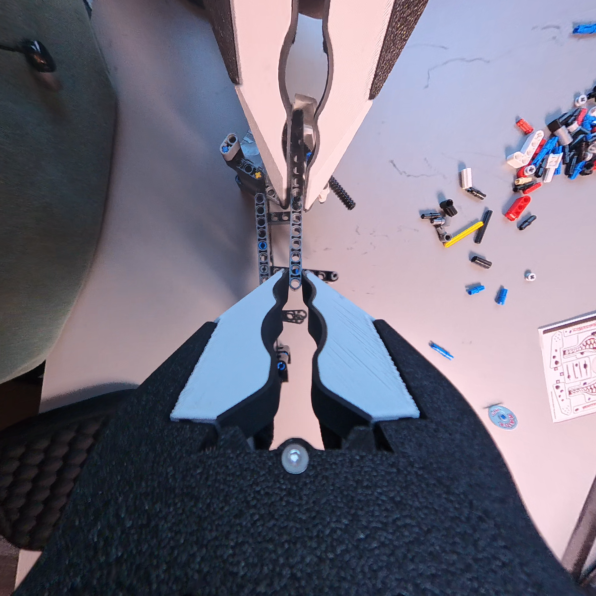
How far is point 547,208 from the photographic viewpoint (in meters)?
0.237

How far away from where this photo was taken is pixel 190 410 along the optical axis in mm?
65

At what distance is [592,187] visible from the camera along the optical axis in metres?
0.236

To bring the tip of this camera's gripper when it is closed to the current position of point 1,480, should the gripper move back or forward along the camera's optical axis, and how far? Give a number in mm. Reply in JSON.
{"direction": "forward", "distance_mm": 65}

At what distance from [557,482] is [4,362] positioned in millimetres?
531

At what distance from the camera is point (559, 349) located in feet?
0.836

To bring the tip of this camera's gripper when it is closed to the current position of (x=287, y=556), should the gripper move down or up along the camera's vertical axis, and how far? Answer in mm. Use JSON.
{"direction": "down", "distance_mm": 56}

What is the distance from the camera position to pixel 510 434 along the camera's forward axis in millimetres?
266

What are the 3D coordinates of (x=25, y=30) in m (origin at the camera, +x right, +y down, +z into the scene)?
(-0.154, -0.151, 0.141)

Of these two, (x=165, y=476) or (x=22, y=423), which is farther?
(x=22, y=423)

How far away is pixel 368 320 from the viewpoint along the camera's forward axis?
0.097 metres

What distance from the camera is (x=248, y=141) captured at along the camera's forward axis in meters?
0.186

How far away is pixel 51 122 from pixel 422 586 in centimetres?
25.8

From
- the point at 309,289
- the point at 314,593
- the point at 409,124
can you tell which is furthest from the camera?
the point at 409,124

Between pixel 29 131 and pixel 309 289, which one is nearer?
pixel 309 289

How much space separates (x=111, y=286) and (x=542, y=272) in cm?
40.6

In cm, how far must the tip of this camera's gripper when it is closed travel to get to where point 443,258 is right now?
16.4

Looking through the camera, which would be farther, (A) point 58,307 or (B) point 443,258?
(B) point 443,258

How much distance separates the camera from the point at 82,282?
0.213m

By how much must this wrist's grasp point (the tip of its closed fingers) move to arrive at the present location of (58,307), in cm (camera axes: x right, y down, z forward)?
(-19.1, 2.2, 4.7)

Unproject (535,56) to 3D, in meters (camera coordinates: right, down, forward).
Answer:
(0.207, -0.211, 0.218)

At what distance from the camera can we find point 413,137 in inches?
8.73

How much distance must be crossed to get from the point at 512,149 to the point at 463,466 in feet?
0.958

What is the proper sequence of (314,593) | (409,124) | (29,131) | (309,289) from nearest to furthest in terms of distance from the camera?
(314,593)
(309,289)
(29,131)
(409,124)

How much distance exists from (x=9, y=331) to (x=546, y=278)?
1.473ft

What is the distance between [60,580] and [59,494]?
287mm

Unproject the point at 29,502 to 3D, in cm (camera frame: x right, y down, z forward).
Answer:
(-23.9, 18.2, 22.2)
